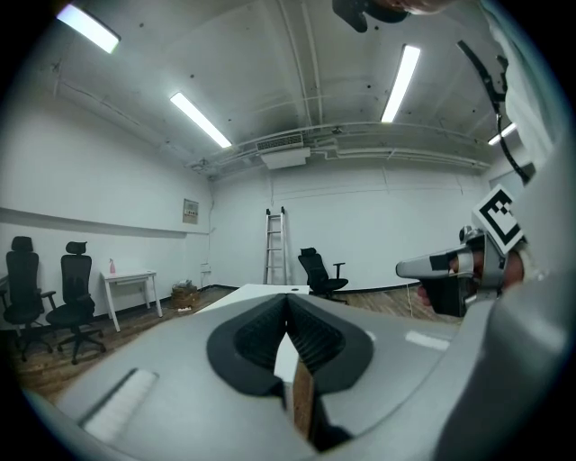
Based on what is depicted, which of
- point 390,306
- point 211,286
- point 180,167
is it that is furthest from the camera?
point 211,286

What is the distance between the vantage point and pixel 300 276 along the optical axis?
8.542 ft

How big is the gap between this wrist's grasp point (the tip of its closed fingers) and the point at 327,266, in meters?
2.613

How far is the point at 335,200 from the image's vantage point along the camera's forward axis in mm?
2601

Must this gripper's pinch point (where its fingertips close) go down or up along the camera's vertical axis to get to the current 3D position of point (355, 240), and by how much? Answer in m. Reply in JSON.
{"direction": "down", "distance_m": 0.157}

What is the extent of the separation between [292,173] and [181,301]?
130.78 inches

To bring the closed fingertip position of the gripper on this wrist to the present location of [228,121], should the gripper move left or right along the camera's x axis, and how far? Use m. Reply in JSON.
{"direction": "left", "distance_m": 1.000}

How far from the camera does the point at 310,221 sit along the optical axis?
266.2 centimetres

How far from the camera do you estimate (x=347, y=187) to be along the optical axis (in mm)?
2567

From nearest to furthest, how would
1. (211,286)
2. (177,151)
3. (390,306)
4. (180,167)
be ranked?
1. (390,306)
2. (177,151)
3. (180,167)
4. (211,286)

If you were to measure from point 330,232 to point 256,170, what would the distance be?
219.1 cm

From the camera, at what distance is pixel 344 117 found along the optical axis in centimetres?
203.2

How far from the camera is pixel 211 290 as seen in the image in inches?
110.92

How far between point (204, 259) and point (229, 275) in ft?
2.341

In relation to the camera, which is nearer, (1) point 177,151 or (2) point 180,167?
(1) point 177,151

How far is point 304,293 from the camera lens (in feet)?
2.966

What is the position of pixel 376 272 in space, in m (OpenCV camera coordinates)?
(1.777, 0.820, 2.282)

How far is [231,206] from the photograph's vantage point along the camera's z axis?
3.096 meters

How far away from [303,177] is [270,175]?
75.7 centimetres

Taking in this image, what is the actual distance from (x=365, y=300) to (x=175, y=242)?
3663mm

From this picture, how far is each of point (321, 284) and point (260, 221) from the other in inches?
68.65

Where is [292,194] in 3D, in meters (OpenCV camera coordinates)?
(0.181, -0.732, 2.803)

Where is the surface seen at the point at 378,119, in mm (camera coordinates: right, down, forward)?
(1847, -2173, 1927)

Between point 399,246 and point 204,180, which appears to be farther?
point 204,180

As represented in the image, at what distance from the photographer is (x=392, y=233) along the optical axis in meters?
2.280

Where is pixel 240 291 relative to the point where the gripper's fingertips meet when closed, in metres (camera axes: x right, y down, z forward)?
(-0.353, 0.436, 0.899)

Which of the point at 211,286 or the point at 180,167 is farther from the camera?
the point at 211,286
